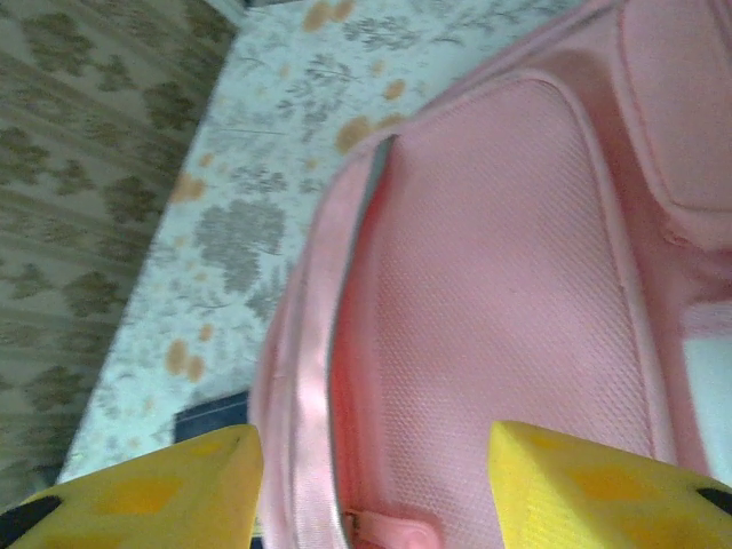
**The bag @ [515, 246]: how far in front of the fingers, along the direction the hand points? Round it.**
8 cm

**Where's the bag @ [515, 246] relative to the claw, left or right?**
right

